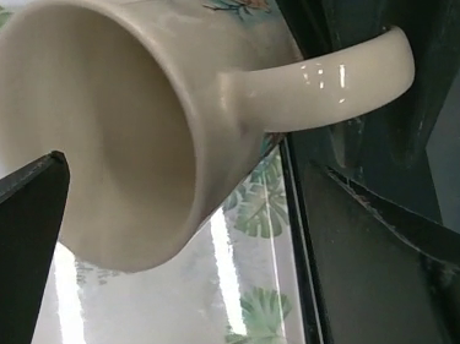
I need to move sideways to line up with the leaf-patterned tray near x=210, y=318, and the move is 1.4 centimetres right.
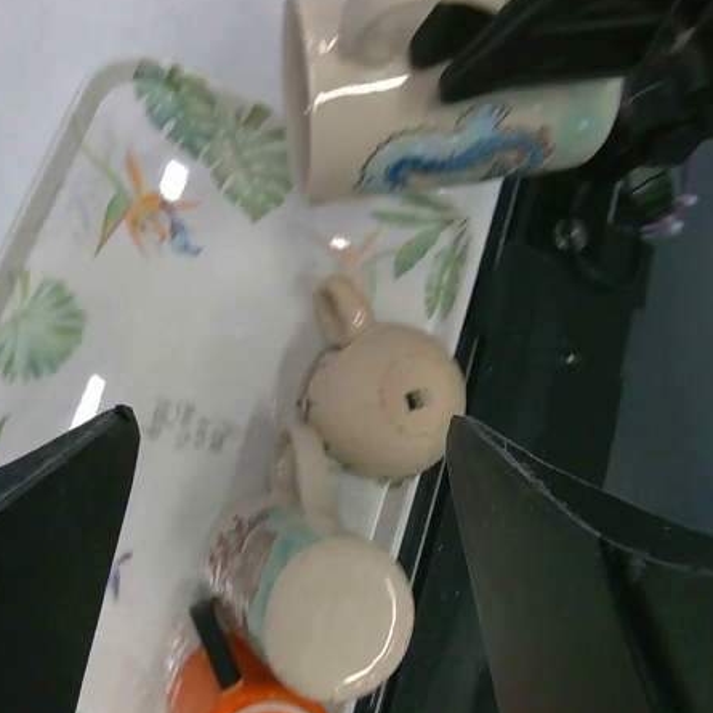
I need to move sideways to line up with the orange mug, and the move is 3.9 centimetres left.
